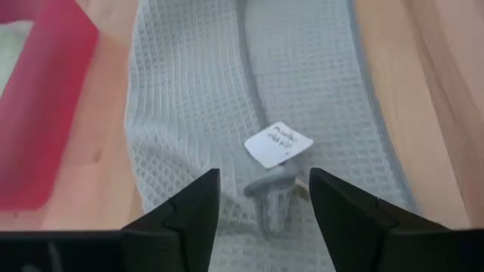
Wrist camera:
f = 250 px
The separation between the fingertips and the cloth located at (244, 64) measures 14.5 cm.
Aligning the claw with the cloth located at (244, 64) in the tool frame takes 1.0 cm to the left and 4.2 cm up.
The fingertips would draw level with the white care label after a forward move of 7.3 cm.
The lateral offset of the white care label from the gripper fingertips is 1.5 cm to the right.
